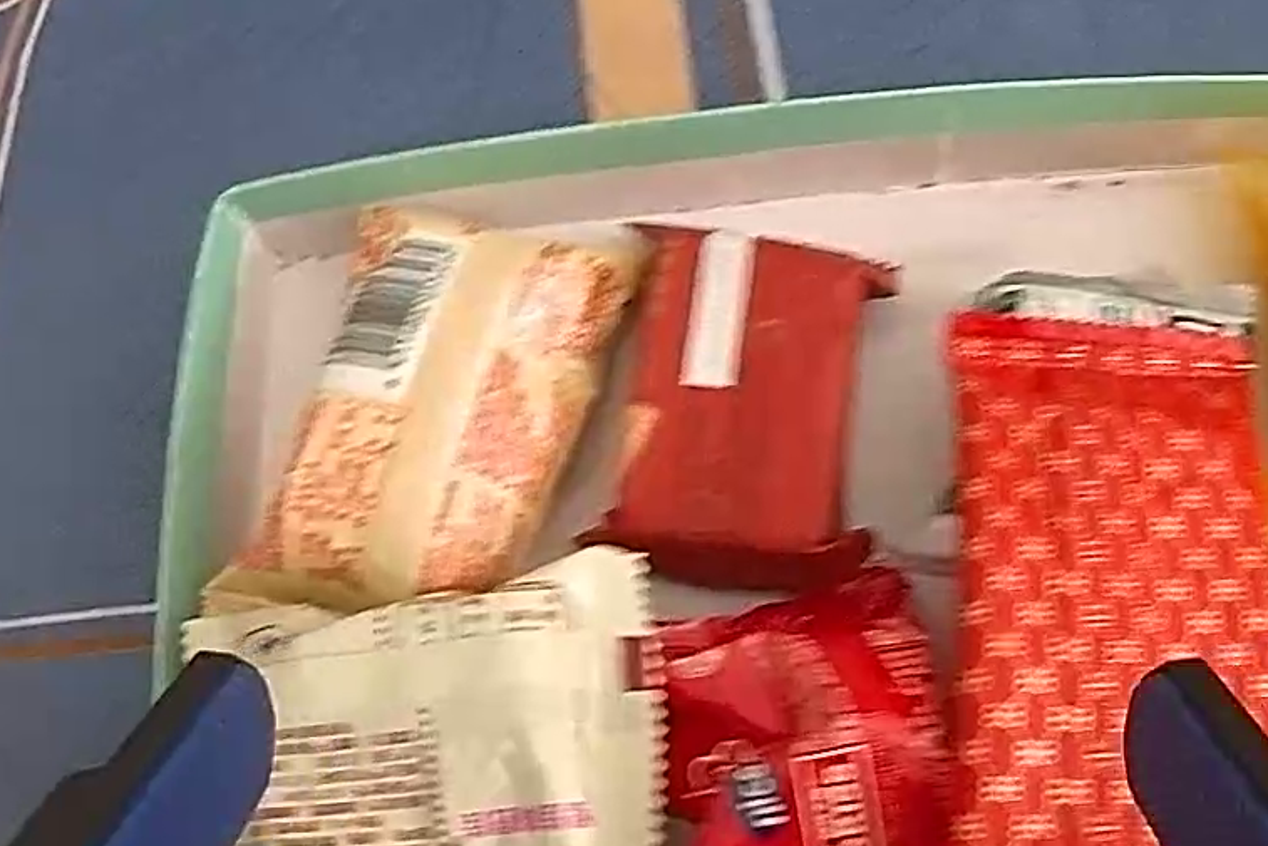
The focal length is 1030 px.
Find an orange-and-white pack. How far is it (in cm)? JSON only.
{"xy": [439, 412], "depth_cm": 18.0}
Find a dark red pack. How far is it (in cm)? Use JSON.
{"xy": [741, 412], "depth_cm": 18.8}
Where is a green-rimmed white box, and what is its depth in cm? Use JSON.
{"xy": [808, 123], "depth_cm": 21.7}
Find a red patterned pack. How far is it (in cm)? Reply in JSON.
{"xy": [1109, 605], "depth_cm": 14.6}
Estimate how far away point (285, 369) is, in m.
0.228
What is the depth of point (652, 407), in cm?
19.0
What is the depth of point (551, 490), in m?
0.195
